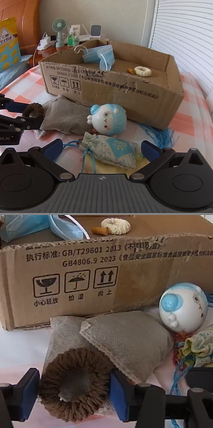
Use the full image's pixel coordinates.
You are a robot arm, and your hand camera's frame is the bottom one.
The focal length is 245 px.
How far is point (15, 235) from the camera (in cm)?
29.4
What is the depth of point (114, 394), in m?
0.112
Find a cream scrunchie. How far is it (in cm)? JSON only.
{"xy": [115, 226], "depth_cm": 32.3}
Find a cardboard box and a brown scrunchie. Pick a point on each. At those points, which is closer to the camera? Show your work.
Cardboard box: at (110, 280), depth ~ 19.1 cm
Brown scrunchie: at (71, 361), depth ~ 12.6 cm
Compare the depths: 12.6 < 19.1
Closer to the camera: brown scrunchie
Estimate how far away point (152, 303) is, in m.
0.225
